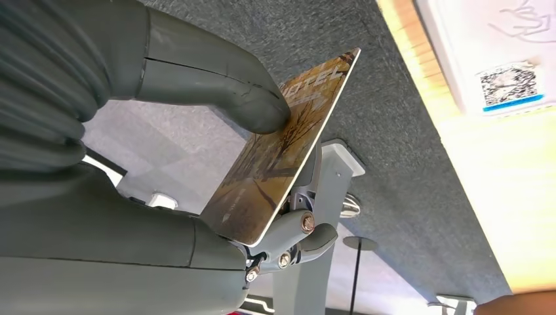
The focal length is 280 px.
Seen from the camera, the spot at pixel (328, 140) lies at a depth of 1.409 meters.
